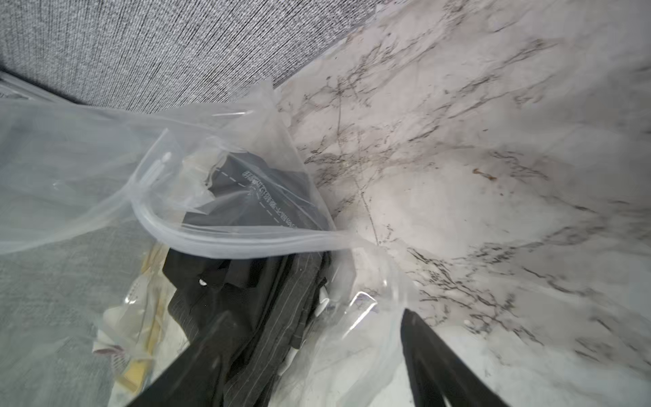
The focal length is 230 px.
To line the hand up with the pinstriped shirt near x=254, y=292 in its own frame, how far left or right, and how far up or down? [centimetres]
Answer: 6.9 left, 10.6 down
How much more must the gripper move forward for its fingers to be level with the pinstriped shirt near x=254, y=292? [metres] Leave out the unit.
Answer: 0.112
